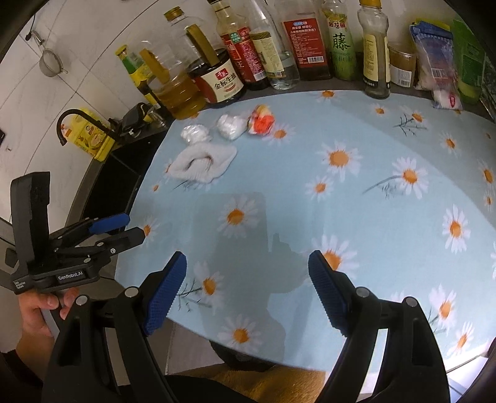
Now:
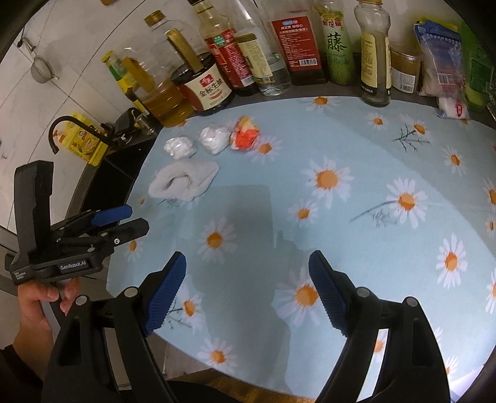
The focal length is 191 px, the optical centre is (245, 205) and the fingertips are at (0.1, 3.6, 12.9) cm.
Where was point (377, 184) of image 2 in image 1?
[383, 162]
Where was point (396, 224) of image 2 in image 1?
[403, 195]
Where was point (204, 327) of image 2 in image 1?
[226, 305]
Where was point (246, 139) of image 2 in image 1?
[264, 124]
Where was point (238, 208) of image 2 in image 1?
[257, 186]
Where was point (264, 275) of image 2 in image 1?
[287, 245]
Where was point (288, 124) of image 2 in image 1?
[300, 113]
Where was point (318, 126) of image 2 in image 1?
[327, 114]
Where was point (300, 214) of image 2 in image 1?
[318, 188]
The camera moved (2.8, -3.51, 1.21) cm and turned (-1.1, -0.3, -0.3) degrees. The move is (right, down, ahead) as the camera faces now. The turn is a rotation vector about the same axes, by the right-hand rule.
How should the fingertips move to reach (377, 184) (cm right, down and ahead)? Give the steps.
Match in image 1: (383, 162)
Lens distortion: too large to triangulate
Estimated depth ≈ 18.5 cm
Right of the camera ≈ 15.6 cm
Down from the camera ≈ -2.5 cm
From the fingertips = (right, down, depth) - fingertips = (15.6, -2.5, 18.5) - (0.1, 3.6, 12.9) = (15.5, -6.1, 5.6) cm
Between the fingers? no
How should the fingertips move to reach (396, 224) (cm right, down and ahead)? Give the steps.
Match in image 1: (403, 195)
Lens distortion: too large to triangulate
Estimated depth ≈ 16.0 cm
Right of the camera ≈ 16.5 cm
Down from the camera ≈ 2.0 cm
From the fingertips = (right, down, depth) - fingertips = (16.5, 2.0, 16.0) - (0.1, 3.6, 12.9) = (16.4, -1.6, 3.1) cm
Between the fingers? no
